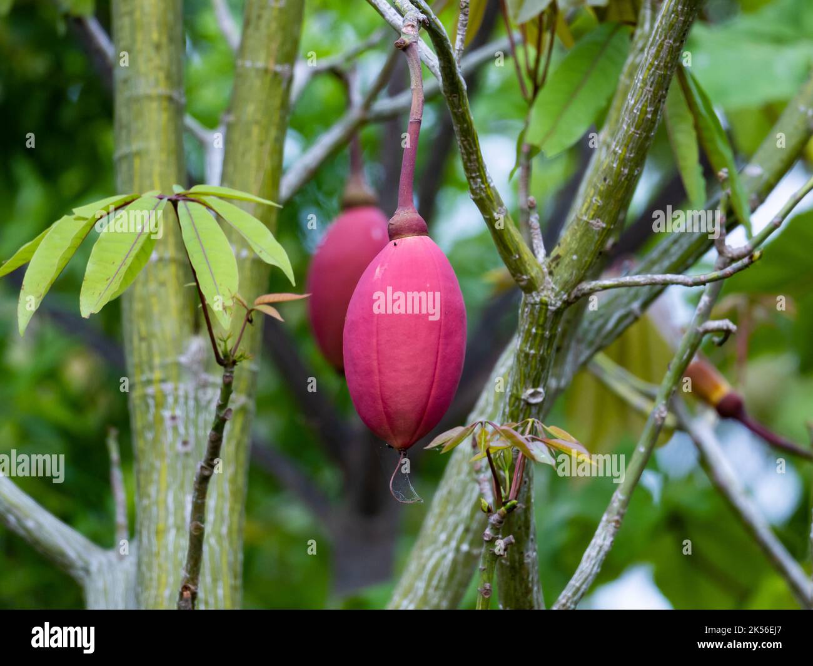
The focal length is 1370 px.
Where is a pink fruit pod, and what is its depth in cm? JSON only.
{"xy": [404, 340], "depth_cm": 80.1}
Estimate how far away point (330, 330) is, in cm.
135.5
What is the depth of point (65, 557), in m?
1.179
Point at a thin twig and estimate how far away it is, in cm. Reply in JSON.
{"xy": [638, 457], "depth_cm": 94.4}
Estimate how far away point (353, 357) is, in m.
0.813
